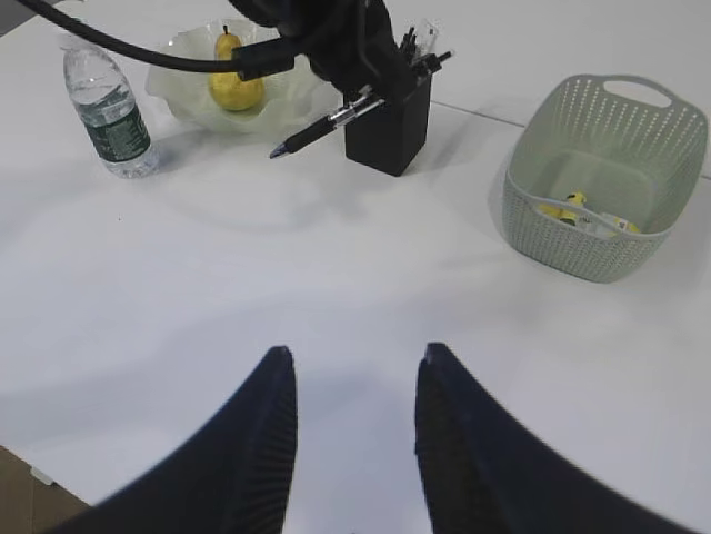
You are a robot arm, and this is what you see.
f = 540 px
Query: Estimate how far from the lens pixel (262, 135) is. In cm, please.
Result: 68.5 centimeters.
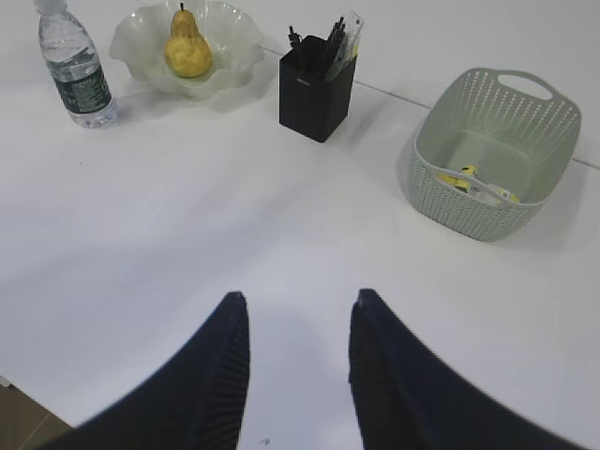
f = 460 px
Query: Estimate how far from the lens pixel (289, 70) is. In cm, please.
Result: 56.9 centimeters.
